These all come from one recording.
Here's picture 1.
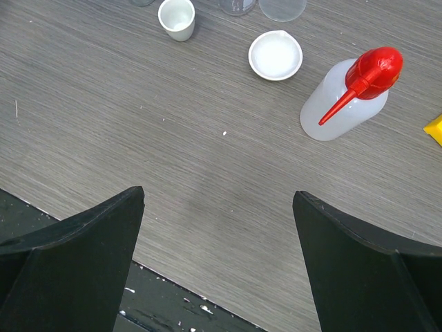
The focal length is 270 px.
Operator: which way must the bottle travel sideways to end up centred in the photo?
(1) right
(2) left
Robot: (2) left
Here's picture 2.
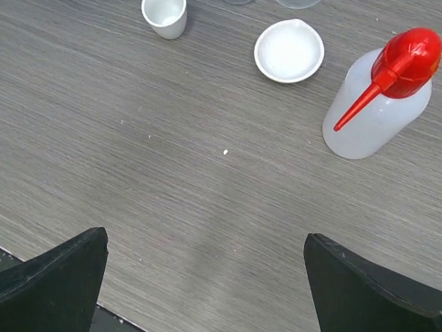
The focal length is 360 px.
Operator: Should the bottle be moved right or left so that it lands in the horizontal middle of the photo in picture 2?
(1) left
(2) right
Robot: (1) left
